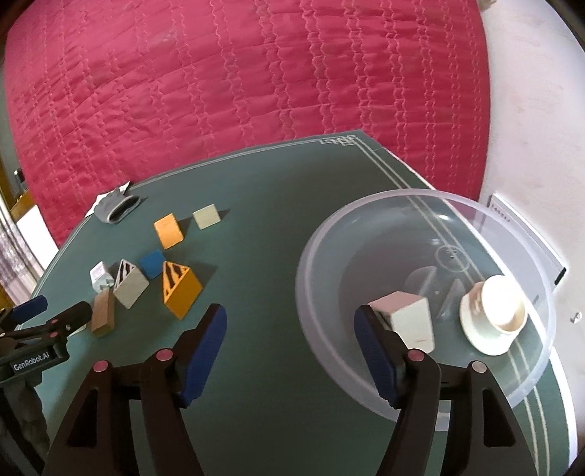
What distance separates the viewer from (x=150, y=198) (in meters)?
0.429

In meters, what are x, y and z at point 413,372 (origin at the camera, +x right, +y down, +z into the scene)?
(0.039, 0.043, 0.060)

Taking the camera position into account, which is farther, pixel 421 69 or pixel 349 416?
pixel 421 69

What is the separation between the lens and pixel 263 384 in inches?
5.45

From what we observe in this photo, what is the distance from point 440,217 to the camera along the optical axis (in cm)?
22.9

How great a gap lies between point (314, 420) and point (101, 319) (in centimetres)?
23.2

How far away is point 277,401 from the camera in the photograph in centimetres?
12.8

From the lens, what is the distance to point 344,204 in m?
0.288

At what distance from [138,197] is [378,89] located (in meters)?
0.610

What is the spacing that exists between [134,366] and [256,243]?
0.198m

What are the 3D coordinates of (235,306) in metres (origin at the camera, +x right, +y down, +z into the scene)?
(-0.050, 0.060, 0.195)

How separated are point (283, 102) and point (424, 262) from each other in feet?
1.562

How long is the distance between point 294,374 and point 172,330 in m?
0.117

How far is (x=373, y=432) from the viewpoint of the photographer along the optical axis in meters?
0.100

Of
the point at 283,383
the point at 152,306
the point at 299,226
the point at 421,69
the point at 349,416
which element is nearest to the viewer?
the point at 349,416

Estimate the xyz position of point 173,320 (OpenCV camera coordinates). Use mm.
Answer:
(-110, 76, 191)

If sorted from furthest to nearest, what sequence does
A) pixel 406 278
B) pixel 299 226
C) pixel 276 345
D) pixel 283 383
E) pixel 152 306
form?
pixel 299 226
pixel 152 306
pixel 406 278
pixel 276 345
pixel 283 383

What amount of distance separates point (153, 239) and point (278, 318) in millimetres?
237

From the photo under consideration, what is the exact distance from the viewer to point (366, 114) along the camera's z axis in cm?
51.4

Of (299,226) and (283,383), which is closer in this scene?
(283,383)

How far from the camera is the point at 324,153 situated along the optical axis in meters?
0.432

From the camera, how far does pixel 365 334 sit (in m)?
0.087

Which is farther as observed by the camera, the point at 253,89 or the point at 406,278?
the point at 253,89
